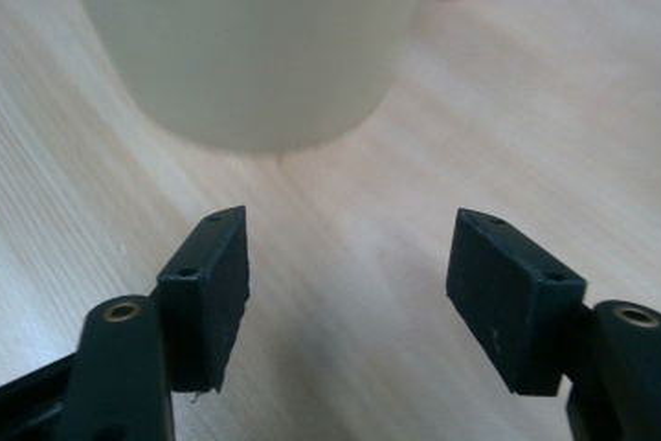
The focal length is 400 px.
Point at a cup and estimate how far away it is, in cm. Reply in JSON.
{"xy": [257, 74], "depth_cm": 14.2}
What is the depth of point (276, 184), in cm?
17.7
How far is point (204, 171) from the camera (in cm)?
17.7
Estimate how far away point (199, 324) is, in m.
0.072
